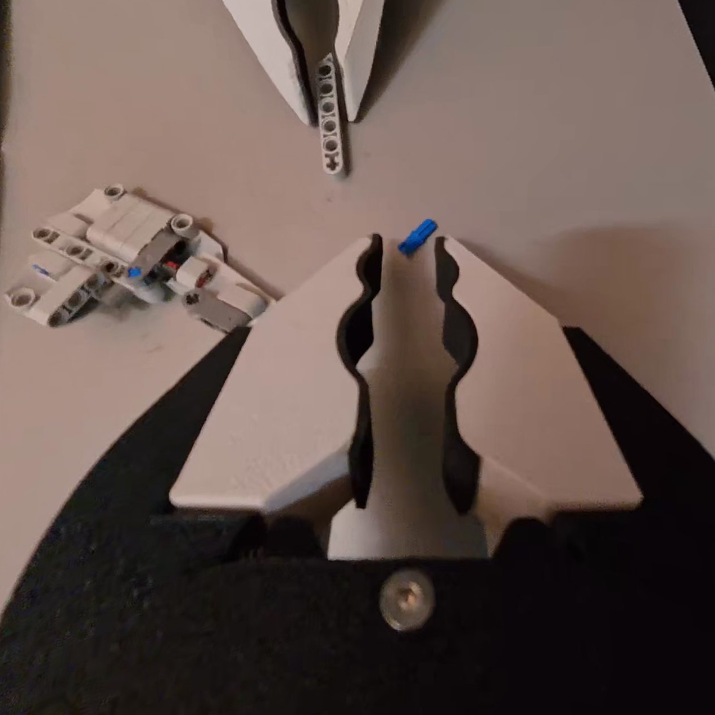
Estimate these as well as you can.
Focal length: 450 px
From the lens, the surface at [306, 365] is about 9.0 cm away.
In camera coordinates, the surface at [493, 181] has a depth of 15.5 cm.
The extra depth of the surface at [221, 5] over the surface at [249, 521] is 11.3 cm.
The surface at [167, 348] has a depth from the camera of 17.9 cm.
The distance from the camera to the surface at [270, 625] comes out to 5.4 cm.
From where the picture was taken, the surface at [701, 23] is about 13.9 cm away.
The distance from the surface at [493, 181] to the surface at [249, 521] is 13.8 cm.
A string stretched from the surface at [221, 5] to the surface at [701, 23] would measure 19.4 cm.
